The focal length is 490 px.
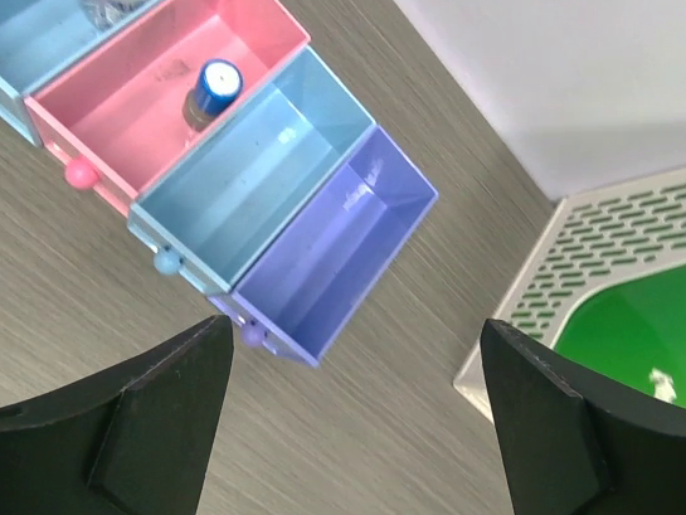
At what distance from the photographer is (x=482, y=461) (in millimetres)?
466

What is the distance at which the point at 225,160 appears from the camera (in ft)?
1.25

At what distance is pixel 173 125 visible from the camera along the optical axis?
0.37 metres

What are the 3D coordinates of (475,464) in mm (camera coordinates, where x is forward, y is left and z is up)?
(462, -127, -198)

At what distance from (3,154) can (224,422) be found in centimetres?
23.3

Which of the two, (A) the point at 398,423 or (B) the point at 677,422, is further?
(A) the point at 398,423

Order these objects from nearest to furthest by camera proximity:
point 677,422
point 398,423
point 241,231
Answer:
1. point 677,422
2. point 241,231
3. point 398,423

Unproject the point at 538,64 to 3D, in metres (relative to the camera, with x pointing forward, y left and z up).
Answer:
(0.446, -0.179, 0.177)

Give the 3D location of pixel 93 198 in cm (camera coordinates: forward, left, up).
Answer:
(34.3, 17.0, 4.0)

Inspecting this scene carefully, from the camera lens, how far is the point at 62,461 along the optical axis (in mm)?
67

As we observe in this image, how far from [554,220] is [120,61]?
43.8 cm

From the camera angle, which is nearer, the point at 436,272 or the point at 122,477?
the point at 122,477

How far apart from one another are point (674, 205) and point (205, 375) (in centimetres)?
43.4

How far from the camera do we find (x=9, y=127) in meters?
0.33

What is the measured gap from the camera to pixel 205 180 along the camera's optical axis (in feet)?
1.22

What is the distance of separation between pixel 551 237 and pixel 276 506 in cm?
37.2

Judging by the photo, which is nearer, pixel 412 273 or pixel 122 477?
pixel 122 477

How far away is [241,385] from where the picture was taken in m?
0.37

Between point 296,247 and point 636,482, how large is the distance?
1.143 feet

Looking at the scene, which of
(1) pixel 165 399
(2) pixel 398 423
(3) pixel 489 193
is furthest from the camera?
(3) pixel 489 193

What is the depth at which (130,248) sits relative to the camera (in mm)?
350

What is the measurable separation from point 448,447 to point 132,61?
0.41m

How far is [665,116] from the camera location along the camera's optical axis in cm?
40.9
